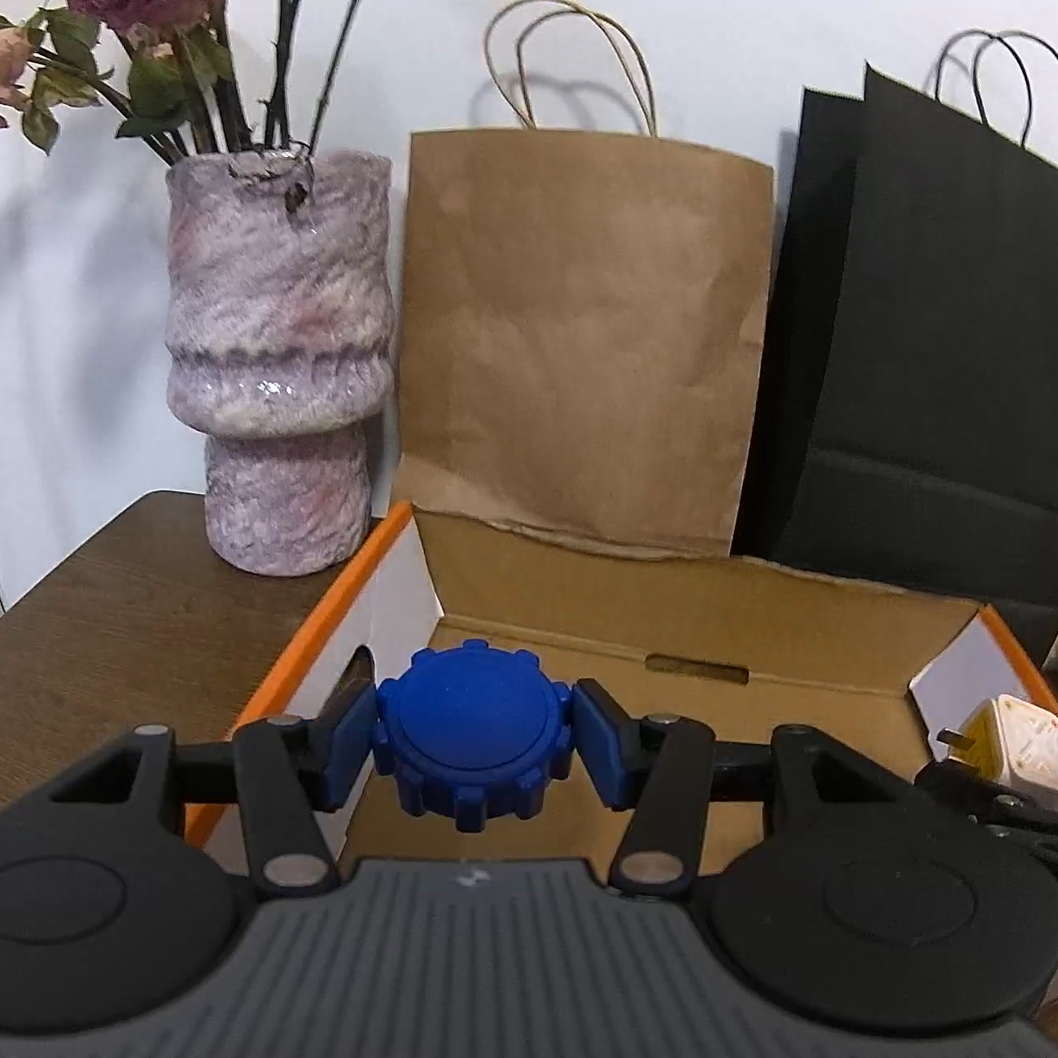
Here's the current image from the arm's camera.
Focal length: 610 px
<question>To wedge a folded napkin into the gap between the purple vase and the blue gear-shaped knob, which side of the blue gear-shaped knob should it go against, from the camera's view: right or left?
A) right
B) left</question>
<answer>B</answer>
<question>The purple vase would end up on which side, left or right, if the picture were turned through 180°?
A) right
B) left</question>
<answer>A</answer>
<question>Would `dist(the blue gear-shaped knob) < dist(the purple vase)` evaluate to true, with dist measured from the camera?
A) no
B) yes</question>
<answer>B</answer>
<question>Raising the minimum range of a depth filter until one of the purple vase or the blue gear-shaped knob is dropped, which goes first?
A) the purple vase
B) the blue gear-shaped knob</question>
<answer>B</answer>
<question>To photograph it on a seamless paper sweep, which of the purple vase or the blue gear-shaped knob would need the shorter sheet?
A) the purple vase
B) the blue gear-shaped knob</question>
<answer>B</answer>
